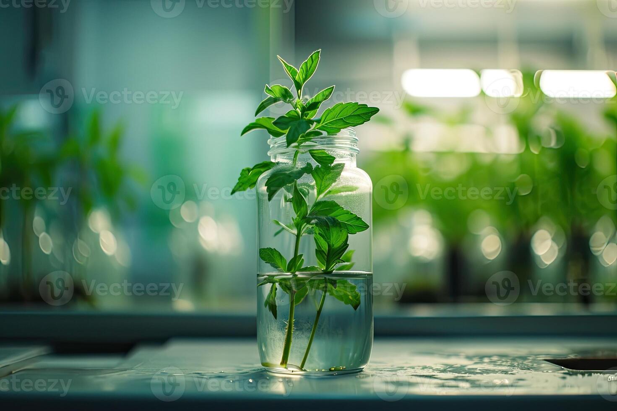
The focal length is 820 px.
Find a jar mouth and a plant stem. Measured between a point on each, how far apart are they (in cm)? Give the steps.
Jar mouth: pixel (318, 142), depth: about 57.4 cm
Plant stem: pixel (292, 307), depth: about 54.2 cm
Offset across the image: about 11.3 cm
Depth offset = 57.4 - 54.2 = 3.2 cm
Total distance = sqrt(offset across the image^2 + depth offset^2) = sqrt(11.3^2 + 3.2^2) = 11.7 cm
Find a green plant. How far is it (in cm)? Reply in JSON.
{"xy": [316, 213], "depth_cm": 53.4}
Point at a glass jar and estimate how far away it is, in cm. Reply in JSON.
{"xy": [310, 288], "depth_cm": 53.9}
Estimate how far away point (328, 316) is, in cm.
54.3
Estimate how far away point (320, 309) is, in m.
0.543
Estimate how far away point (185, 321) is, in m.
0.861
